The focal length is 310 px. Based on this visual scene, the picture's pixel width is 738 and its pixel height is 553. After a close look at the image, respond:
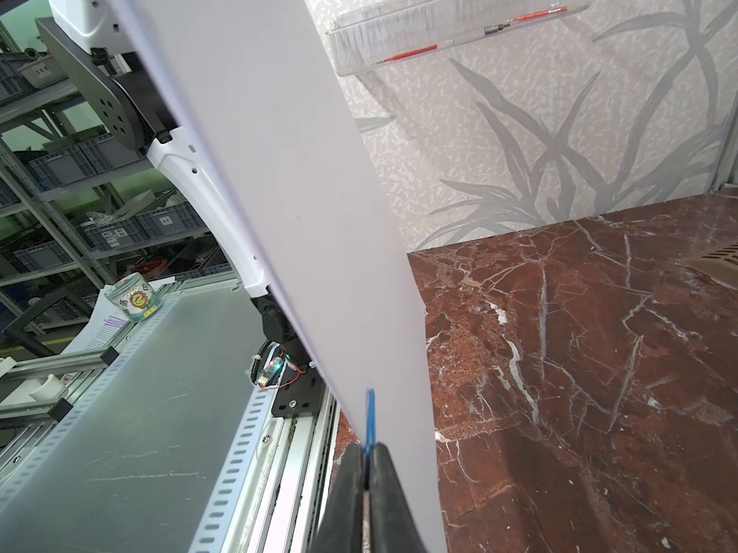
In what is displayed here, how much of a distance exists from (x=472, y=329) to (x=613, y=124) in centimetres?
46.6

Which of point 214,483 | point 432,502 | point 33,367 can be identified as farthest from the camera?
point 33,367

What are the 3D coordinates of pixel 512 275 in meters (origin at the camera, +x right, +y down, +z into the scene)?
(0.243, -0.002, 0.533)

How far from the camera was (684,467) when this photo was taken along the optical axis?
27.7 cm

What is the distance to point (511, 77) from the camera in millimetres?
562

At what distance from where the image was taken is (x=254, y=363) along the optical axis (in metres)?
0.518

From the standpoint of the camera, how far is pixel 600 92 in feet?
1.839

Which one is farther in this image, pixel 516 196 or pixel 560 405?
pixel 516 196

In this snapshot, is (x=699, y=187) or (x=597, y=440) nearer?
(x=597, y=440)

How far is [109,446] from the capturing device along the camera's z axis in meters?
0.464

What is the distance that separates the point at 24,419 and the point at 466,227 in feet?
3.042

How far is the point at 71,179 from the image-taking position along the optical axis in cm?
199.9

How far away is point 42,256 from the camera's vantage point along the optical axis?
2415 mm

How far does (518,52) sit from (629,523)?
2.033ft

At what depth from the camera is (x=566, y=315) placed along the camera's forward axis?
1.435 feet

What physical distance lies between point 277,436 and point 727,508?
432mm

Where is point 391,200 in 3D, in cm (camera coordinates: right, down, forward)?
(4.9, -15.8, 69.9)

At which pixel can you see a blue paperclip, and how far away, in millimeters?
(370, 417), 114 millimeters
